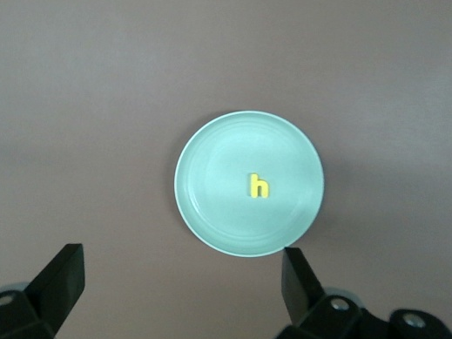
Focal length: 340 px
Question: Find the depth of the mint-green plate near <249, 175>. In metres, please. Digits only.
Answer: 0.474

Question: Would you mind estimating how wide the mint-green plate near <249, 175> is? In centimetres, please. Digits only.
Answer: 19.9

